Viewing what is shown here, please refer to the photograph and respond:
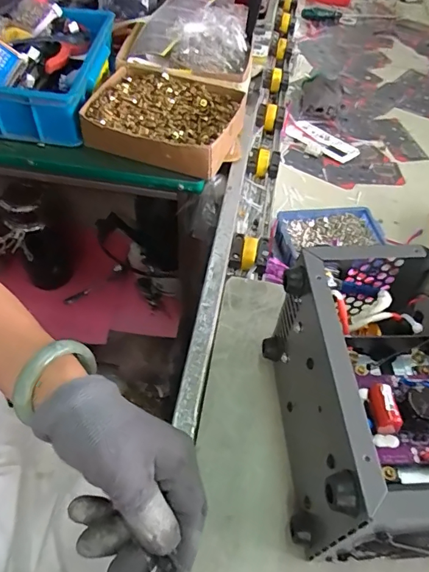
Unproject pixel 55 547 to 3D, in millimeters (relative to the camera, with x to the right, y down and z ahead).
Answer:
(-150, 248, 422)

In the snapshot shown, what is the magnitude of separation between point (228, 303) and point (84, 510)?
0.276 metres

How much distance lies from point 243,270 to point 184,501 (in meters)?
0.358

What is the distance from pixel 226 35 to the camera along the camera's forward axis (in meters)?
0.774

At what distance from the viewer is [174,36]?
75.9 cm

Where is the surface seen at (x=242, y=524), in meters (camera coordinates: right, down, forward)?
(0.023, 0.201, 0.375)

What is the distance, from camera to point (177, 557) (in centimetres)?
27.7

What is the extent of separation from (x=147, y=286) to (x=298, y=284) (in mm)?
658

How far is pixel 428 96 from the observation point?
40.59 inches

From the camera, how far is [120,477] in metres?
0.271

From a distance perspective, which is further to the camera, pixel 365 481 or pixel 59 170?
pixel 59 170

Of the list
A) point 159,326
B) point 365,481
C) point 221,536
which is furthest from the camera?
point 159,326

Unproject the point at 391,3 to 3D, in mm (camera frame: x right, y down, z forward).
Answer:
(565, -899, 1421)

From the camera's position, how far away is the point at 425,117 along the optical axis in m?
0.971

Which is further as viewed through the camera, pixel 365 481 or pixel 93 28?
pixel 93 28

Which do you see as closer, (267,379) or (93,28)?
(267,379)

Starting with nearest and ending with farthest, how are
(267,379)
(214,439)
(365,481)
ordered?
(365,481) → (214,439) → (267,379)

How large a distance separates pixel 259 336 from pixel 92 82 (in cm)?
47.5

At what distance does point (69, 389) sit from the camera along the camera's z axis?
300 millimetres

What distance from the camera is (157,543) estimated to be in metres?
0.272

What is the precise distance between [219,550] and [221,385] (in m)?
0.147

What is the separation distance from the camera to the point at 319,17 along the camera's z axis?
127.8 cm

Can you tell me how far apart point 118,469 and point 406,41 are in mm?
1383
